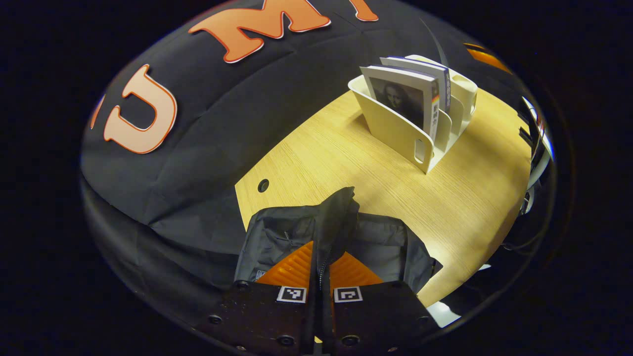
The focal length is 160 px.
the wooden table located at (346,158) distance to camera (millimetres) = 442
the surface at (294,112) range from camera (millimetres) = 544
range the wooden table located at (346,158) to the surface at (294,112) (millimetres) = 296
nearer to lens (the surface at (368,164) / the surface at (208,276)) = surface at (368,164)
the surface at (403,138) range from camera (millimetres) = 294
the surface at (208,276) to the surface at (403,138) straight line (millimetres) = 991
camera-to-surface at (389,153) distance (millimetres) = 387
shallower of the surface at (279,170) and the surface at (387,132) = surface at (387,132)
